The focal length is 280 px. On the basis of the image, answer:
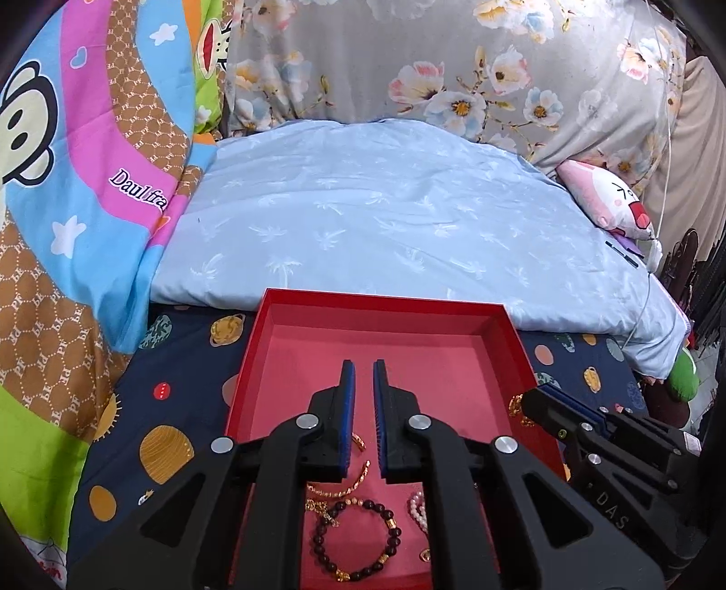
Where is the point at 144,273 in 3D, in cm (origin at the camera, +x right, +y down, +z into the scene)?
(-24.9, -2.5, 24.7)

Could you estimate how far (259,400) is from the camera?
0.704 ft

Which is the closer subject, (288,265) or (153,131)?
(288,265)

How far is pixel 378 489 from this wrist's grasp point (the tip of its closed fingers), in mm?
117

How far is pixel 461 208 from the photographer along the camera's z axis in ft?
1.561

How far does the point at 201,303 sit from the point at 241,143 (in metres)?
0.549

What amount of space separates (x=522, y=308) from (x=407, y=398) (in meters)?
0.266

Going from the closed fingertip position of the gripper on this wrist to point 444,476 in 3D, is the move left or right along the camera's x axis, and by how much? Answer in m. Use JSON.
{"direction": "right", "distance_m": 0.020}

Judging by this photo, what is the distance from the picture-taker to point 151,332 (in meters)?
0.247

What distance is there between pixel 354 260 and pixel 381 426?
9.88 inches

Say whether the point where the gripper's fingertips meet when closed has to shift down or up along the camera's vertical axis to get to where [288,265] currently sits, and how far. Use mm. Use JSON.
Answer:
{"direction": "up", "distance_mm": 66}

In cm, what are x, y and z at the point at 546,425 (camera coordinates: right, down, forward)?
(9.9, 7.0, 11.4)

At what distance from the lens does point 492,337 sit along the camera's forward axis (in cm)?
27.6

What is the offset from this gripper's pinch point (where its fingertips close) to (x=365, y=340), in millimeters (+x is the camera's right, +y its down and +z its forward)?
(2, 10, 143)

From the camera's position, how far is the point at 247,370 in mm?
193

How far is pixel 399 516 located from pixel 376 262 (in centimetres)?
25.9

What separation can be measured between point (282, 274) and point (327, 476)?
23.9 centimetres

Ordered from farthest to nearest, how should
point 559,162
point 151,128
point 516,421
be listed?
point 559,162, point 151,128, point 516,421

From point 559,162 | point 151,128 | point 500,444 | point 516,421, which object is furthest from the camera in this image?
point 559,162

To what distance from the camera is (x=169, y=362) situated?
226mm

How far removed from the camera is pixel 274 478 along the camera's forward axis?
5.5 cm

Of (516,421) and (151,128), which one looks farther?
(151,128)

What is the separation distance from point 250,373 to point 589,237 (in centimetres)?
79.5

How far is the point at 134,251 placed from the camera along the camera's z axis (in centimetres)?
24.2

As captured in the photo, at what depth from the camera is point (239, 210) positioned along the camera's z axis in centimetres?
36.2

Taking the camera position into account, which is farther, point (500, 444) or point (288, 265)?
point (288, 265)

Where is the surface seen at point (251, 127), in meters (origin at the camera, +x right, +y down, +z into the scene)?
(-0.398, -0.594, 0.806)
